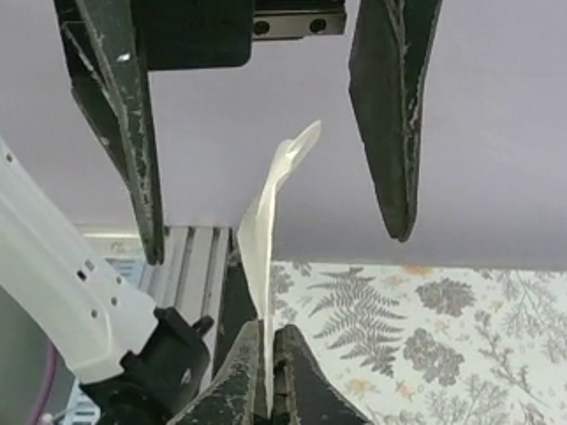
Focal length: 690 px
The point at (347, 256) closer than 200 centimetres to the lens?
Yes

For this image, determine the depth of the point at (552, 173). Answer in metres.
0.770 metres.

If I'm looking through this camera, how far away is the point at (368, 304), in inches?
Around 28.8 inches.

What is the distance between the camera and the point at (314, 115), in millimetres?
It's about 734 millimetres away.

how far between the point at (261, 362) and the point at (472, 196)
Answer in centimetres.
They're about 70.9 centimetres apart.

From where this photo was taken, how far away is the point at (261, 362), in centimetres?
Estimated at 12.0 centimetres.

